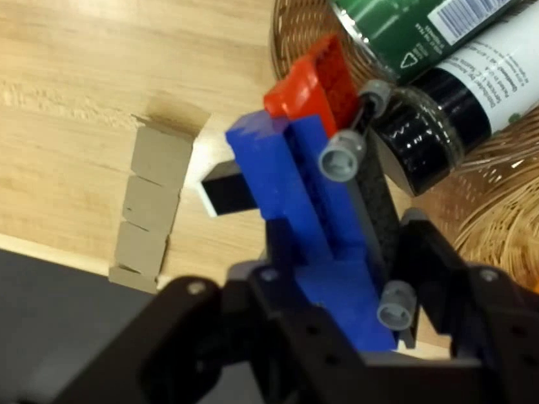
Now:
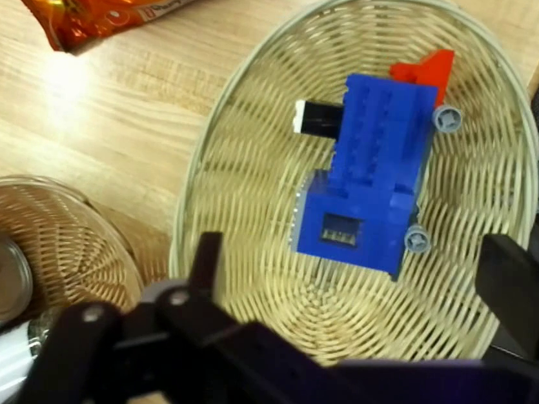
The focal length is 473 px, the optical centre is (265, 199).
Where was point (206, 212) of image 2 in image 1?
out of view
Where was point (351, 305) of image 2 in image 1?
out of view
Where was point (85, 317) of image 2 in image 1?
on the gripper
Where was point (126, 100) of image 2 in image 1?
out of view
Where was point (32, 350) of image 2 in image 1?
out of view
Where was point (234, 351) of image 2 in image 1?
on the gripper
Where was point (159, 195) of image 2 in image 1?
out of view
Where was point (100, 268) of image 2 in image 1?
out of view
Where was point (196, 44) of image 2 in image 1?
out of view
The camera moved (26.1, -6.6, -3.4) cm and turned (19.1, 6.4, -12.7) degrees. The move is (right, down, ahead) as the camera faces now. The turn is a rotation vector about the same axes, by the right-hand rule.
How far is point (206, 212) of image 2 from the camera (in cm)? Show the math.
Match in image 1: out of view, so can't triangulate
Depth by eye ≈ 26.7 cm
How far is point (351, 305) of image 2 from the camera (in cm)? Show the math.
Match in image 1: out of view, so can't triangulate
Depth by eye ≈ 28.3 cm
